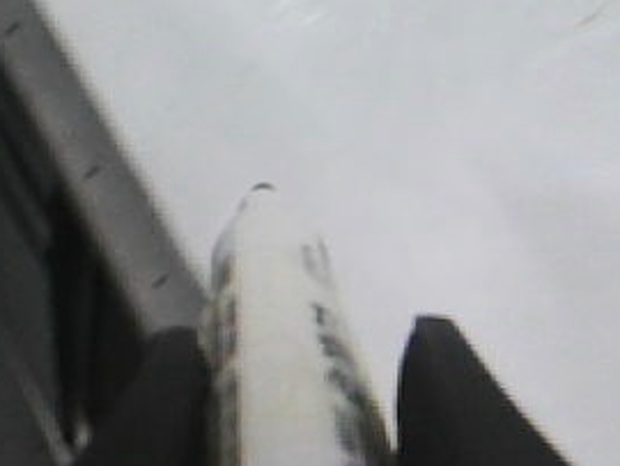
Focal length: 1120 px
point (389, 21) z-depth = 278 mm.
point (554, 393) z distance from camera = 247 mm.
line length point (120, 299) to point (614, 262) = 130 mm.
point (614, 262) camera depth = 243 mm.
point (481, 274) camera depth = 256 mm.
point (120, 102) range from camera = 320 mm.
range to point (120, 299) = 301 mm.
